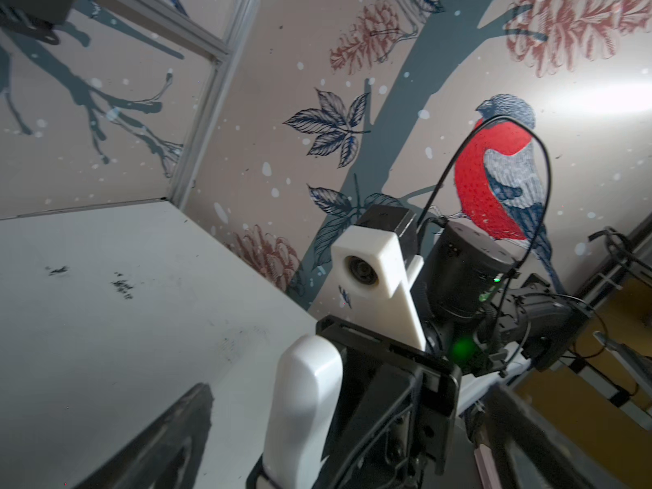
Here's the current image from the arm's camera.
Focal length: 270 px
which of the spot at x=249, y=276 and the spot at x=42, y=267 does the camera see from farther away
The spot at x=249, y=276.
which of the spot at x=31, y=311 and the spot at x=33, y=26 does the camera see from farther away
The spot at x=31, y=311.
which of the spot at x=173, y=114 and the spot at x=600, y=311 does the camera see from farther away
The spot at x=173, y=114.
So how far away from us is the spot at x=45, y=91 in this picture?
497 millimeters.
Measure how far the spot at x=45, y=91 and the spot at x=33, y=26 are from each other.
208 millimeters.
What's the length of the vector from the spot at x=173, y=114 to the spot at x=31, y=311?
491 millimeters.
